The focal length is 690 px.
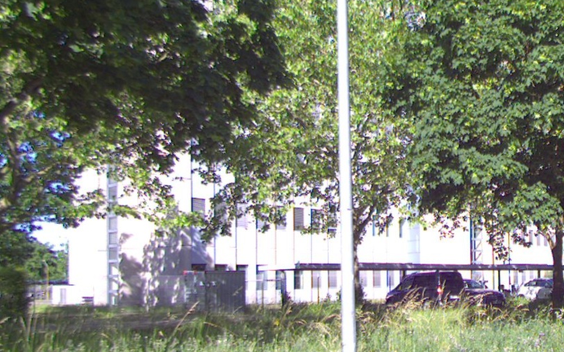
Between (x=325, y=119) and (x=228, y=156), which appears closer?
(x=325, y=119)

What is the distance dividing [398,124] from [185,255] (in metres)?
31.1

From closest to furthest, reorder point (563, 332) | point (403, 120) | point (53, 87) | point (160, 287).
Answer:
point (53, 87), point (563, 332), point (403, 120), point (160, 287)

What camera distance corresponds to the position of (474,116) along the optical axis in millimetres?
11035

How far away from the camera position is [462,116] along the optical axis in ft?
36.7

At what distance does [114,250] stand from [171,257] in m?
7.97

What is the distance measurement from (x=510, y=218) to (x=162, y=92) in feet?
20.4

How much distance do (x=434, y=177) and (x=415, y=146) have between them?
4.12 feet

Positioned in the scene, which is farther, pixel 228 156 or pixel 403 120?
pixel 228 156

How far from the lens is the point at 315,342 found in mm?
9276

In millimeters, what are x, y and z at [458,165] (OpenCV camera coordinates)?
(3077, -200, 11814)

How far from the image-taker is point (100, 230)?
55127 mm

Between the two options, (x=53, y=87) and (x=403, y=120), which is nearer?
(x=53, y=87)

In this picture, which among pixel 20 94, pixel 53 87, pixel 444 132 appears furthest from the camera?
pixel 444 132

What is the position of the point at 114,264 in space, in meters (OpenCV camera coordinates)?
(-12.41, 6.62, 55.45)

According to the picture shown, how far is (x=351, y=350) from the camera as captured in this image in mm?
7927

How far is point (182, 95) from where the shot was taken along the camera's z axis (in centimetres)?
781

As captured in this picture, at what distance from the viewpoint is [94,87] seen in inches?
333

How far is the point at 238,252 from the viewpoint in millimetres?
51195

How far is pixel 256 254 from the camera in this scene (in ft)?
171

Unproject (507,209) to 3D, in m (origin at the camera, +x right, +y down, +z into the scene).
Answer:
(3.80, 0.51, 11.28)

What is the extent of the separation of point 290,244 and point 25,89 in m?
46.0

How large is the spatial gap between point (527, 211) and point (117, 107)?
21.3 ft
